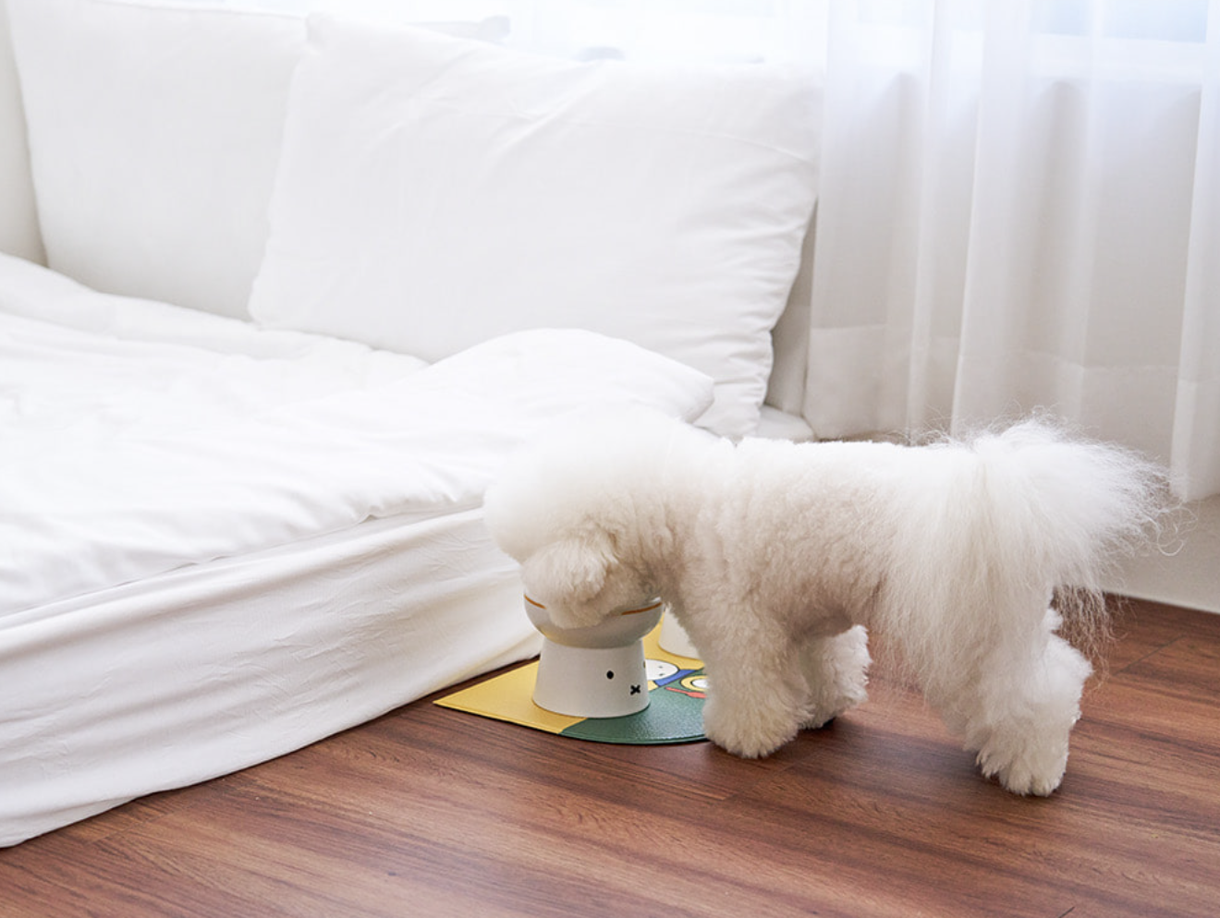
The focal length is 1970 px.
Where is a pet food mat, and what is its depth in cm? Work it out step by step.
Location: (631, 728)
Edge pixels: (438, 704), (701, 701)
Size in the image = sqrt((701 - 438)^2 + (704 - 701)^2) = 263 px
Actual size: about 23.7 cm
Distance = focal length * actual size / size in the image = 1970 * 23.7 / 263 = 177.5 cm
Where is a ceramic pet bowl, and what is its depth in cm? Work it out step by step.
Location: (594, 662)
Edge pixels: (533, 692), (660, 617)
Size in the image = sqrt((660 - 533)^2 + (692 - 617)^2) = 147 px
Actual size: about 12.9 cm
Distance = focal length * actual size / size in the image = 1970 * 12.9 / 147 = 172.9 cm
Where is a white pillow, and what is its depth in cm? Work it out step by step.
Location: (538, 202)
Edge pixels: (279, 178), (807, 222)
Size in the image = sqrt((807 - 279)^2 + (222 - 178)^2) = 530 px
Actual size: about 57.8 cm
Distance = focal length * actual size / size in the image = 1970 * 57.8 / 530 = 214.8 cm
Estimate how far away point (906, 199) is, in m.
2.152
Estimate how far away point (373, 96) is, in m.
2.295
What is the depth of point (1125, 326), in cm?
200.9
